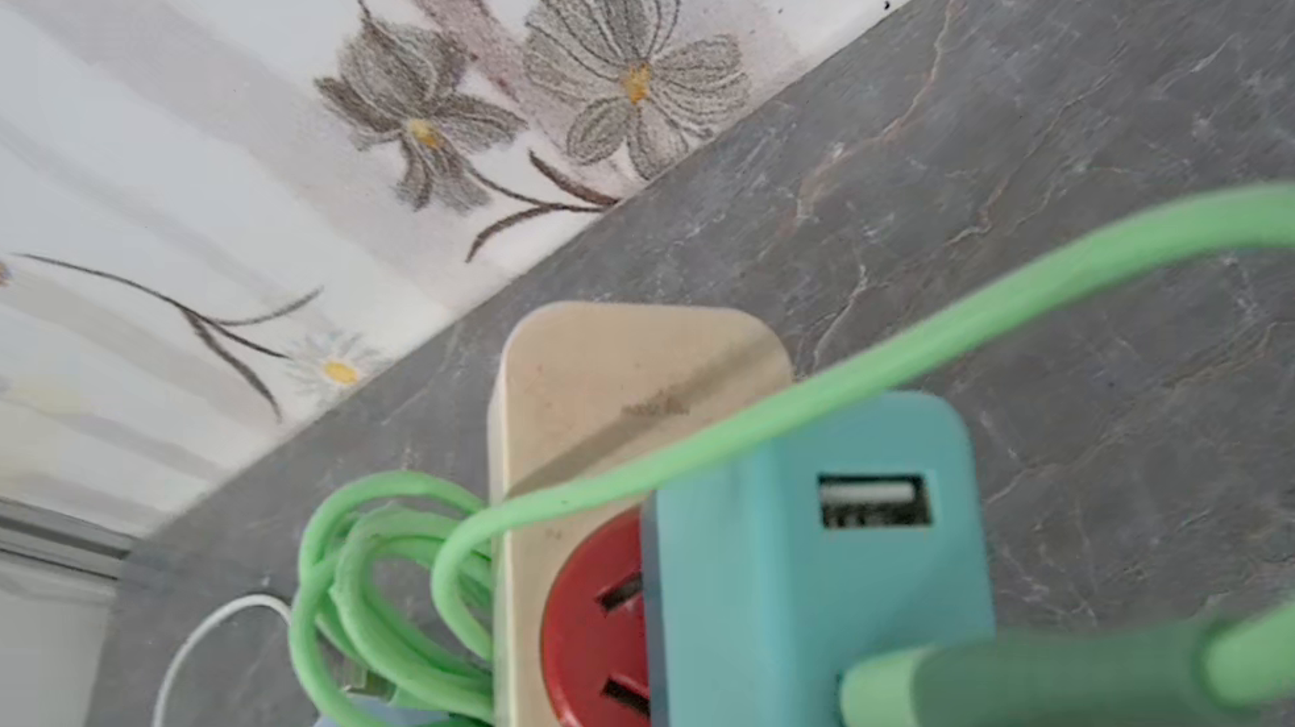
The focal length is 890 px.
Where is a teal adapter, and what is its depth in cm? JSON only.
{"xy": [813, 552], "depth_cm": 8.9}
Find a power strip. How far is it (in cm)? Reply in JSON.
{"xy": [611, 382], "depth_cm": 13.9}
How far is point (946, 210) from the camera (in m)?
0.322
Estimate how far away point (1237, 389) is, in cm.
24.0
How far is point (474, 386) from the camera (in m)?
0.475
